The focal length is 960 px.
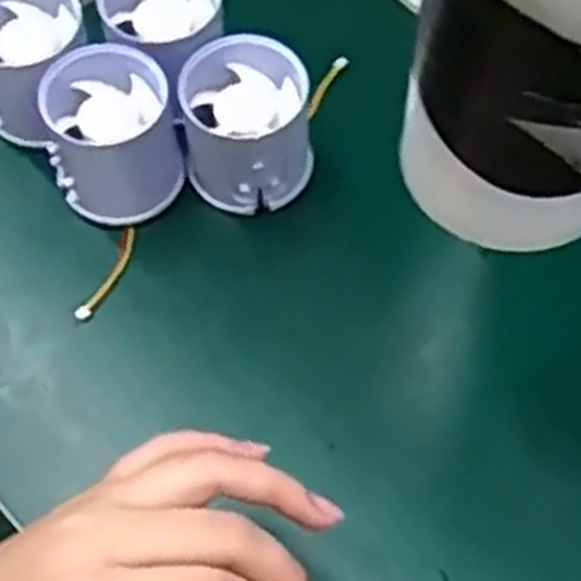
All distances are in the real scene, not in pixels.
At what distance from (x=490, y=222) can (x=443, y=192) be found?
1.3 centimetres

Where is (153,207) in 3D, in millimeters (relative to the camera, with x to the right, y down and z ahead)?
(-60, -35, 430)

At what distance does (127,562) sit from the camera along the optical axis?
10.31 inches

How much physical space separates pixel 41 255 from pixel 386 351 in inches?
6.11

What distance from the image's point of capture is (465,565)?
14.32 inches

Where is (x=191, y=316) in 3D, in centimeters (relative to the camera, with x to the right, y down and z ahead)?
(-4.2, 1.2, 41.0)

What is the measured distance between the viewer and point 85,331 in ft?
1.330

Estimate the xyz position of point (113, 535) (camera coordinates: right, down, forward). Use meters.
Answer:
(-0.051, 0.070, 0.266)

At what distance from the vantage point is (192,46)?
41.2cm

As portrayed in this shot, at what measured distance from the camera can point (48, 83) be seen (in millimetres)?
405

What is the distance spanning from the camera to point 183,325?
408 millimetres

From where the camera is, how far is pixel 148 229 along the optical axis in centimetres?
42.9

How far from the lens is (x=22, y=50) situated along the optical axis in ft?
1.441

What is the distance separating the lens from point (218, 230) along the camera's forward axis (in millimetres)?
430
